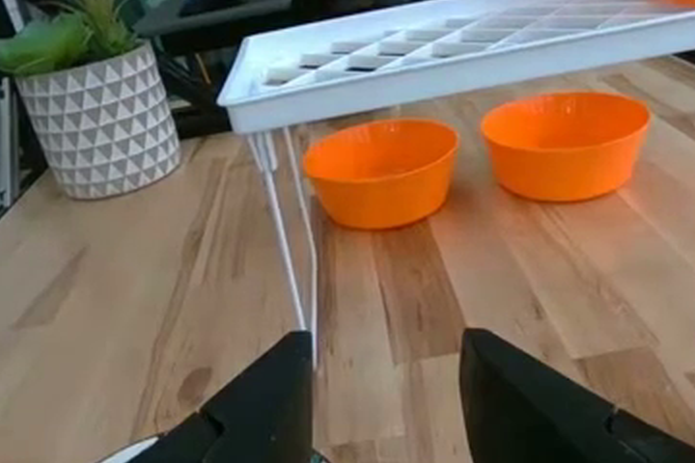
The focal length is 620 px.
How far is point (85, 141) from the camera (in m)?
0.587
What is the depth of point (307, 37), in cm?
36.2
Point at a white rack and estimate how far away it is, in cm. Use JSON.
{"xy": [589, 6], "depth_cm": 32.1}
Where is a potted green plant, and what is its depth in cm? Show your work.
Position in the image: (76, 60)
Edges: (53, 18), (137, 187)
Size in the image = sqrt((137 - 53)^2 + (187 - 18)^2) = 189 px
Physical size: about 17.7 cm
Distance from the camera = focal length * physical size / size in the image = 620 * 17.7 / 189 = 58.1 cm
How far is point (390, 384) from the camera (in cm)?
31.9
